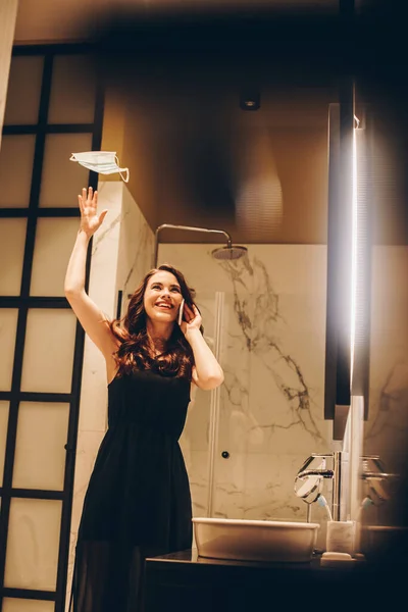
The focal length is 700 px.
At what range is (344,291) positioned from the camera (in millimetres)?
1027

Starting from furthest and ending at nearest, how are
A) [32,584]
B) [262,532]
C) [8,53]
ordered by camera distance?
[32,584], [8,53], [262,532]

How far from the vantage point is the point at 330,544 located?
1044 mm

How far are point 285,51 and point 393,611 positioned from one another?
2.17 meters

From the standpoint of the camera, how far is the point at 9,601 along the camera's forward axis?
245 cm

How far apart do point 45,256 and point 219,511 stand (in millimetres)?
1537

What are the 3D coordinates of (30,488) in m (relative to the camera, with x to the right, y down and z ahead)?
(-0.62, 0.65, 2.50)

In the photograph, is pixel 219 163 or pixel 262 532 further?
pixel 219 163

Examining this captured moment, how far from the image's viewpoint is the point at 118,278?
2756 mm

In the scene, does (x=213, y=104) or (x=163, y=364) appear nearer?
(x=163, y=364)

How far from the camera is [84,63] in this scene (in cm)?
274

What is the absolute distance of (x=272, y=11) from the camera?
94.4 inches

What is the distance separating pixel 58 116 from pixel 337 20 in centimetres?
111

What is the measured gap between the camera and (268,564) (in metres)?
0.88

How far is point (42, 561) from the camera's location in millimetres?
2457

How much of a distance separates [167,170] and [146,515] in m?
1.71

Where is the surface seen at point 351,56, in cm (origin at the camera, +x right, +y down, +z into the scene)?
(20, -33, 93)

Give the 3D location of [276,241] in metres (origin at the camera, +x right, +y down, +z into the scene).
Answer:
(0.38, -0.34, 3.66)

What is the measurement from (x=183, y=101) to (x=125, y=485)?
157 cm

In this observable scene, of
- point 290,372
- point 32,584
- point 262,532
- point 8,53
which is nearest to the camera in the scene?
point 262,532

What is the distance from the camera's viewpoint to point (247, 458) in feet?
11.3

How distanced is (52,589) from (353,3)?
2.14m
